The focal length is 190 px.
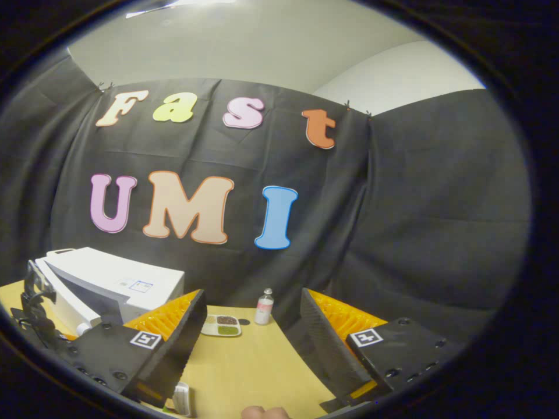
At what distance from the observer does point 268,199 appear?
0.831 m

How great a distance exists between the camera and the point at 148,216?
0.678 m

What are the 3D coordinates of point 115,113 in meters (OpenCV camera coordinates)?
(-0.909, -0.658, 0.607)

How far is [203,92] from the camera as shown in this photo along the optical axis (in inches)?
29.93

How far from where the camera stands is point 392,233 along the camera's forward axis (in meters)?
0.733

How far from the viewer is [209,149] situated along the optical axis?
767 millimetres

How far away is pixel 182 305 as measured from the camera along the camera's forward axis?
10.4cm

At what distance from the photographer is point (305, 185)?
88.7 cm

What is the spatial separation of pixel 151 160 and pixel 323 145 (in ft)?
2.819

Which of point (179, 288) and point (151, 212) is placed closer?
point (179, 288)

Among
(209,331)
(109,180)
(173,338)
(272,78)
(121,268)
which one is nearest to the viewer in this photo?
(173,338)

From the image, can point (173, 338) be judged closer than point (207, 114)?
Yes

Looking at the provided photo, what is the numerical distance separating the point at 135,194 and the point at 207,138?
448 mm

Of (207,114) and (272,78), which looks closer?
(207,114)

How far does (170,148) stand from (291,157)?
57.5 centimetres

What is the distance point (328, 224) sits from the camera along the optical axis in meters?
0.897

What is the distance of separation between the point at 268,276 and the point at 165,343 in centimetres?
83.2

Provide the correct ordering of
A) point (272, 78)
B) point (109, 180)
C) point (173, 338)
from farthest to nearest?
1. point (272, 78)
2. point (109, 180)
3. point (173, 338)

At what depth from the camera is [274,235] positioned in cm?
84.2

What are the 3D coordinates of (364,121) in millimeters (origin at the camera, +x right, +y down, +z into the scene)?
(577, -647, 1007)

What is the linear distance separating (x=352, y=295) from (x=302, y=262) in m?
0.338

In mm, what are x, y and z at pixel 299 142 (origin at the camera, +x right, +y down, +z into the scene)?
(110, -381, 891)

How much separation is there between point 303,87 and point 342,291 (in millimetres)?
2576
